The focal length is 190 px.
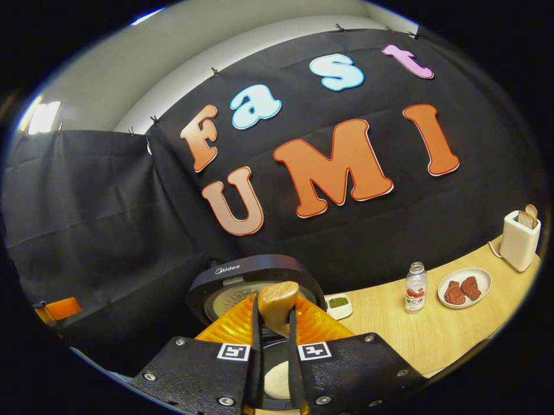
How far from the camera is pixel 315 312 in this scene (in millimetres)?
105

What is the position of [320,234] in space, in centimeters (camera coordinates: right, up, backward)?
(16.5, -11.5, -68.3)

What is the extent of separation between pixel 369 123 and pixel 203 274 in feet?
2.272

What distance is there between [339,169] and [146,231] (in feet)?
2.981

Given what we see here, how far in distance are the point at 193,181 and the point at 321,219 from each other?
68.4 cm

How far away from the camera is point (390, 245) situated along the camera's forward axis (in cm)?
58.0

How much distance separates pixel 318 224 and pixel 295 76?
0.703 metres

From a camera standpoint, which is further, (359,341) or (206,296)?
(206,296)

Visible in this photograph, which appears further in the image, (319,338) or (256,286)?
(256,286)

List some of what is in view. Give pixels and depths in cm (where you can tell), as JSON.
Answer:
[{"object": "bottle", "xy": [414, 294], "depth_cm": 32.5}, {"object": "wooden table", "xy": [455, 334]}, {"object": "open rice cooker", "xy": [241, 276], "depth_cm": 22.0}]

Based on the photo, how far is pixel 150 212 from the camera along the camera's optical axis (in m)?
0.810

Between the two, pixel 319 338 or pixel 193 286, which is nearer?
pixel 319 338

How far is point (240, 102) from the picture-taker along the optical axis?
70.5 cm

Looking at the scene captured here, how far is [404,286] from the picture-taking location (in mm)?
494

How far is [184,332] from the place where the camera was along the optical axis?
58.4 cm

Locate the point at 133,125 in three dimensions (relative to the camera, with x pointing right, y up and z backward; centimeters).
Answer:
(-109.7, 73.1, -96.6)

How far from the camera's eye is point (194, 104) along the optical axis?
808mm

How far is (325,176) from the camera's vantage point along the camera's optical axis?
62.5 cm
